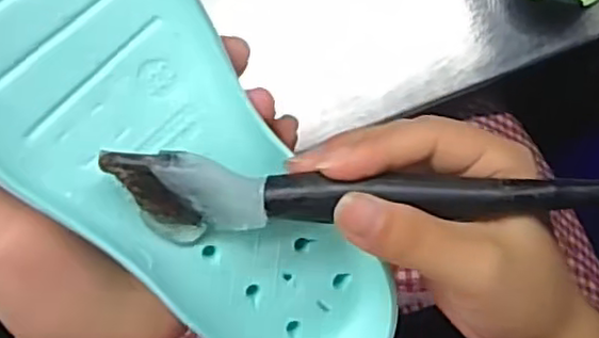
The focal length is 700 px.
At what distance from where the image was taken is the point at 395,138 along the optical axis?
0.234m

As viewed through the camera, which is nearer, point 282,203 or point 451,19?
point 282,203

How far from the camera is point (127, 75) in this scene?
253 mm

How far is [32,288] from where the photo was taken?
0.823 ft

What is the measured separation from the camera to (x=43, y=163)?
0.815 ft

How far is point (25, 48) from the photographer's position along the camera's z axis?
0.241m

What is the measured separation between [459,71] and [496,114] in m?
0.101

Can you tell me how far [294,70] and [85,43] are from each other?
0.286 m

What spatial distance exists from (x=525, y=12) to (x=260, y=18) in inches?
7.91

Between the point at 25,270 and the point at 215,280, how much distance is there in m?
0.062

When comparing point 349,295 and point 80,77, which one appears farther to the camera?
point 349,295

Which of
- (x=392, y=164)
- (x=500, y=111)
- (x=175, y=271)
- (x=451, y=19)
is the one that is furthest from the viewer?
(x=500, y=111)

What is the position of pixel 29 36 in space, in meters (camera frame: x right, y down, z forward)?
(-0.085, -0.043, 0.241)

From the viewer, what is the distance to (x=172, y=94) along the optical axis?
255 millimetres

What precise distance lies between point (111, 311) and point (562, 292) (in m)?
0.163

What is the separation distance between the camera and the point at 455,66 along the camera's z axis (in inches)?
20.30

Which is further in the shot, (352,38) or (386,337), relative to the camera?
(352,38)

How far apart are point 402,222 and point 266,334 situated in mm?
78

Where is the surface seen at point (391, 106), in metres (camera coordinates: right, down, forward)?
(0.070, -0.047, 0.521)

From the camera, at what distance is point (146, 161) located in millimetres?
234

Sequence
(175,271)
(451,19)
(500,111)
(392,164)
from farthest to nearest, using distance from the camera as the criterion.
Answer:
1. (500,111)
2. (451,19)
3. (175,271)
4. (392,164)

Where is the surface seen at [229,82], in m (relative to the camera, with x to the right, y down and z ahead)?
(-0.024, -0.031, 0.253)

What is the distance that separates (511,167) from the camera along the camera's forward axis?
0.242m
